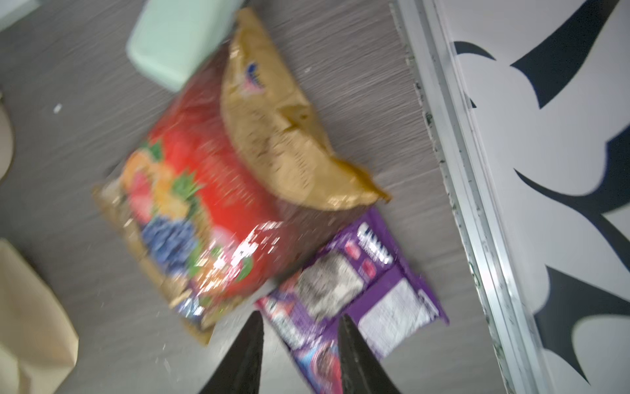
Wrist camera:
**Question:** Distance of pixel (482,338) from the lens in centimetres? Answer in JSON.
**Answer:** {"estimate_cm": 23.4}

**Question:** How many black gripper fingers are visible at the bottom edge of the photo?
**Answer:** Two fingers

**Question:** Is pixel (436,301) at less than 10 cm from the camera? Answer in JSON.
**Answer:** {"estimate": false}

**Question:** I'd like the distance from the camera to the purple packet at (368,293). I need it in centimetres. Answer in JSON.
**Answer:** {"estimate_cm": 21.8}

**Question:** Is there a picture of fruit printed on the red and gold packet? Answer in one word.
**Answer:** Yes

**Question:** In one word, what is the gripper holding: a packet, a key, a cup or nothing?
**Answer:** Nothing

